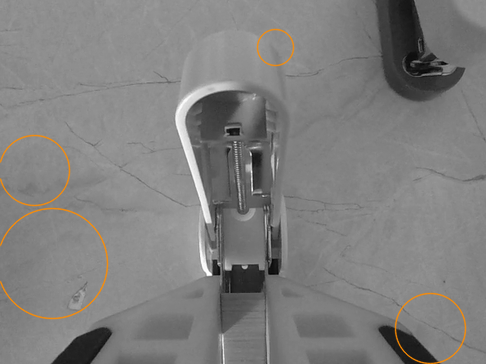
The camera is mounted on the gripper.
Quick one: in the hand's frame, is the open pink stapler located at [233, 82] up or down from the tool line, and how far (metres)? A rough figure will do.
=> 0.06 m up
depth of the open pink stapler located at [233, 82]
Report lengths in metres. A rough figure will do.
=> 0.06 m
